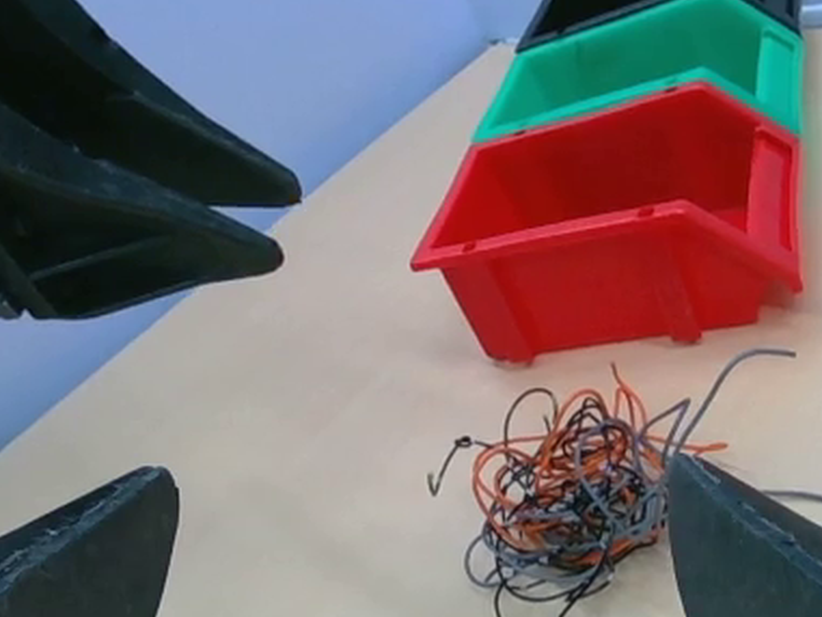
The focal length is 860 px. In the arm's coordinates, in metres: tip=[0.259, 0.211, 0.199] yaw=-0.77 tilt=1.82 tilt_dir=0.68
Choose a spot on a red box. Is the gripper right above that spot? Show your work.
Red box: at (633, 221)
Going straight down, the gripper lands: below the image
Offset right in the image: about 0.054 m
Offset up in the image: about 0.235 m
Image right, in the arm's axes = (cos(yaw), sin(yaw)) = (cos(-0.77), sin(-0.77)) = (0.718, -0.696)
Image up, in the arm's axes = (-sin(yaw), cos(yaw)) = (0.696, 0.718)
Move = offset right * image right + offset up * image up = 0.054 * (0.718, -0.696) + 0.235 * (0.696, 0.718) = (0.202, 0.131) m
New position = tip + move = (0.259, 0.211) + (0.202, 0.131) = (0.461, 0.342) m
Length of the move = sqrt(0.202^2 + 0.131^2) = 0.241 m
Lined up (within 0.02 m)? 0.241 >= 0.02, so no
